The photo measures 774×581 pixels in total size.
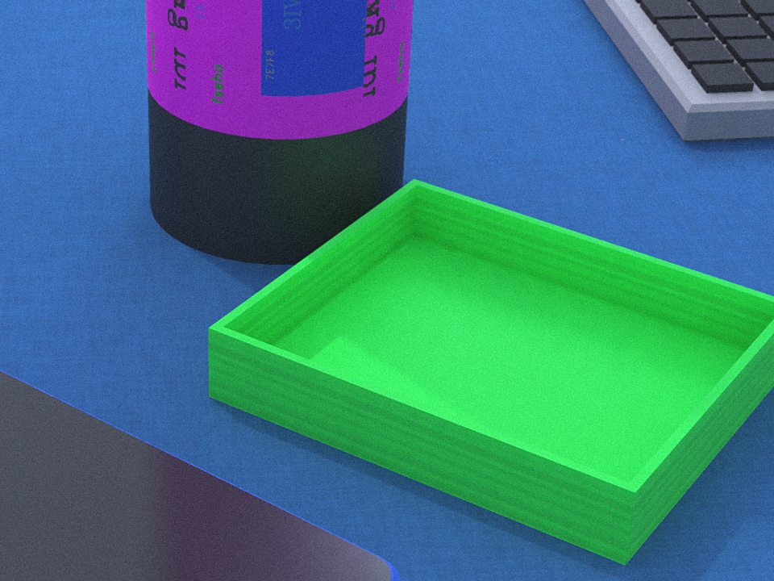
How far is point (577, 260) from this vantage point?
53.2 cm

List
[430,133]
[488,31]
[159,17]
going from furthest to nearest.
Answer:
1. [488,31]
2. [430,133]
3. [159,17]

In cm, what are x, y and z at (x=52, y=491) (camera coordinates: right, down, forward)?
(-7.7, 4.6, 44.0)

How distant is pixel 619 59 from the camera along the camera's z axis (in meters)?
0.685

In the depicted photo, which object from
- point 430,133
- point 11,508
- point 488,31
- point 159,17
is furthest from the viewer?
point 488,31

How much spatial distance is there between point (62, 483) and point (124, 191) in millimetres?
159

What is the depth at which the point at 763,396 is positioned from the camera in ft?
1.643

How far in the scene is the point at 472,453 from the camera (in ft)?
1.478

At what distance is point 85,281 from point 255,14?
90mm

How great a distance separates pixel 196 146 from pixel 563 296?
111 millimetres

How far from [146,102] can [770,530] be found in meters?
0.277

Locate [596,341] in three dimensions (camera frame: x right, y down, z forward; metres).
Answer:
(0.056, 0.014, 0.516)

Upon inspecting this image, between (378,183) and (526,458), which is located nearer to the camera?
(526,458)

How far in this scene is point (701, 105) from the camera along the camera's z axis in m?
0.623

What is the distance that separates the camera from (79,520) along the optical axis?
1.416ft

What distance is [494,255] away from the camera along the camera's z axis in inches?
21.52

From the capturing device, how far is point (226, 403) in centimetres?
48.8

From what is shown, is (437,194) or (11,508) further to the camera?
(437,194)

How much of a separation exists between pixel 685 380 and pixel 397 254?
0.096 meters

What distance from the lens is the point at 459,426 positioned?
449 mm

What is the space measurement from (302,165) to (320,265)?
0.113 ft

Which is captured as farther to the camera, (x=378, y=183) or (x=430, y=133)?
(x=430, y=133)

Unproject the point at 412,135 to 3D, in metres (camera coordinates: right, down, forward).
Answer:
(0.008, -0.050, 0.625)
